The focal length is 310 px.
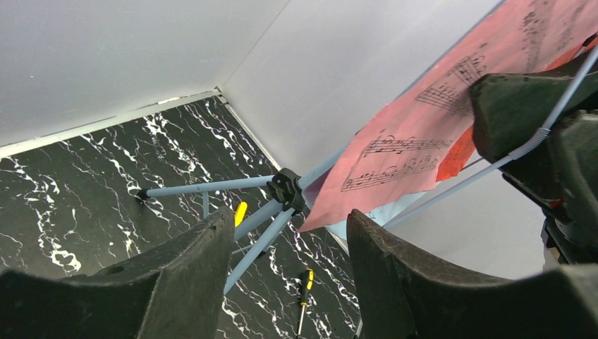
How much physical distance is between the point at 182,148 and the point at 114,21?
29.9cm

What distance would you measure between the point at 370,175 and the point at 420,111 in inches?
1.59

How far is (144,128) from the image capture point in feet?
2.115

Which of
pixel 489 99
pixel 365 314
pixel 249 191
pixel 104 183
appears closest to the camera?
pixel 365 314

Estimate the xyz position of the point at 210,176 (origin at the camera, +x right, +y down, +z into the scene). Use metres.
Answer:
(-0.190, 0.010, 0.697)

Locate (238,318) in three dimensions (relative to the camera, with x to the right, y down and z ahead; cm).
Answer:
(-10.3, 27.1, 56.3)

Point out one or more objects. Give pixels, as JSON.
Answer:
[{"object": "pink page", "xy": [451, 134]}]

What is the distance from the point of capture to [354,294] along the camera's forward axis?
82.0 cm

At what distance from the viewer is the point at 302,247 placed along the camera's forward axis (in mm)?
780

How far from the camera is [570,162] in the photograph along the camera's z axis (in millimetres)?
133

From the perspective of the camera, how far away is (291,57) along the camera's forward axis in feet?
2.626

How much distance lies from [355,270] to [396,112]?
0.066 meters

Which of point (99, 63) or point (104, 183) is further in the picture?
point (104, 183)

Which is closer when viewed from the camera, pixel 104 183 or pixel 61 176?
pixel 61 176

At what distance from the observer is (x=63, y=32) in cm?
39.1

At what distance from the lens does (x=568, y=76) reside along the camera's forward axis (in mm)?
167

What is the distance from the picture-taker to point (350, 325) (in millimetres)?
747

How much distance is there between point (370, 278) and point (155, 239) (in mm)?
521
